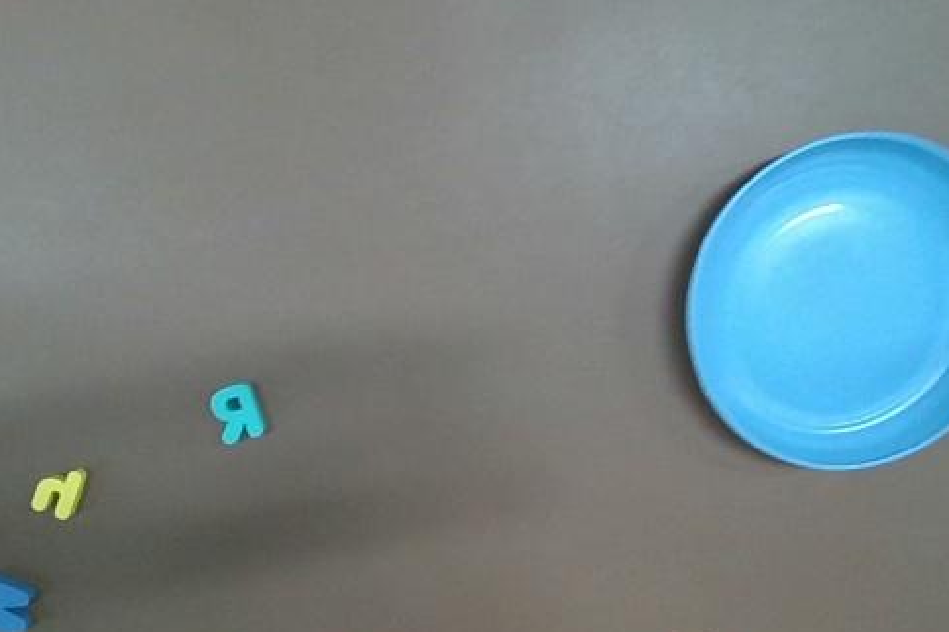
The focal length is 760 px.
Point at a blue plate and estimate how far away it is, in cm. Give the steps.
Pixel: (855, 293)
Edge pixels: (854, 134), (854, 468)
Apparent span = 468 - 134 = 334 px
True span ≈ 19.6 cm
Depth = focal length × true span / apparent span = 760 × 19.6 / 334 = 44.6 cm
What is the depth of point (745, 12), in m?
0.427
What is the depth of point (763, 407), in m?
0.466
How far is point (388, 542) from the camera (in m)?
0.483
